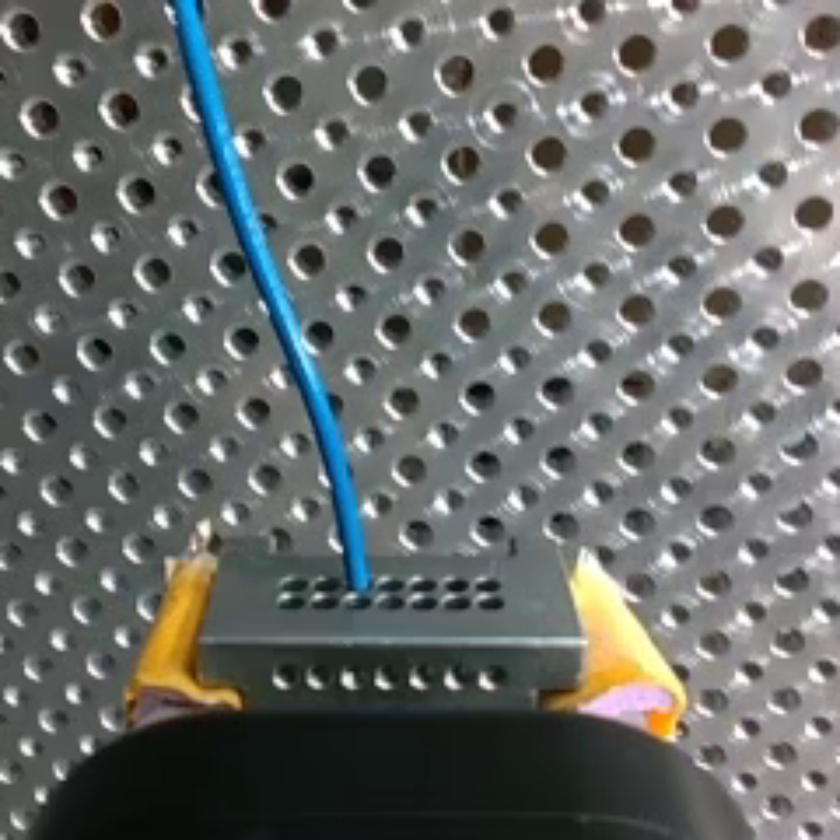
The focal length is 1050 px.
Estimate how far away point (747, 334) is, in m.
0.260
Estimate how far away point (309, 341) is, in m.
0.274
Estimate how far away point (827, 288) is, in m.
0.254
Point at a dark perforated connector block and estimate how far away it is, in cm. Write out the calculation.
Position in the image: (460, 635)
Edge pixels: (208, 624), (579, 624)
Apparent span = 579 − 208 = 371 px
Real span ≈ 4.0 cm
Depth = focal length × real span ÷ apparent span = 1050 × 4.0 ÷ 371 = 11.3 cm
